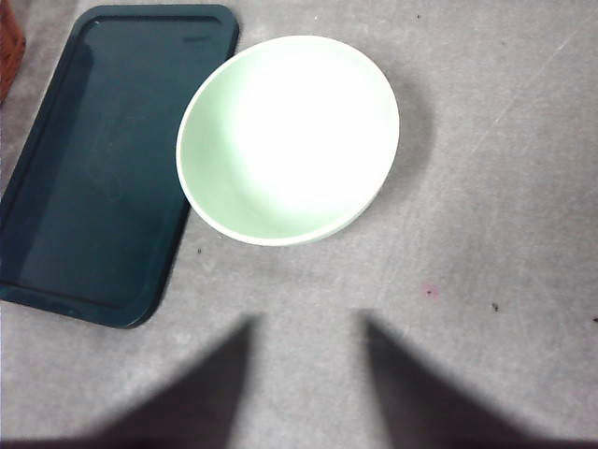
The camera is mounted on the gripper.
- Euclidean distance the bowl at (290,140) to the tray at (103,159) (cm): 15.1
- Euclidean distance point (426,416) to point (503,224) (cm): 21.7
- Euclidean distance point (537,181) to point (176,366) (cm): 26.0
